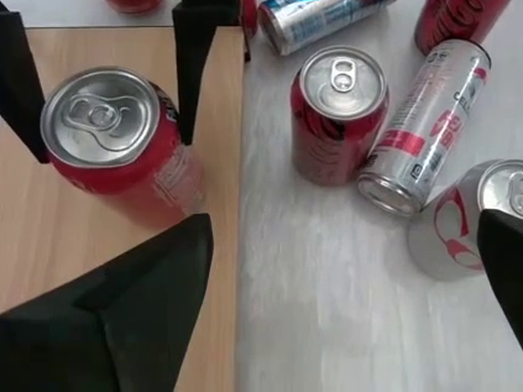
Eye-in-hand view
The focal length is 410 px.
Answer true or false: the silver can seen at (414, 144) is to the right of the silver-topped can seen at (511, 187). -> False.
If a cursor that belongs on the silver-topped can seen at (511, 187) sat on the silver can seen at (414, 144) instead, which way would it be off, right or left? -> Left.
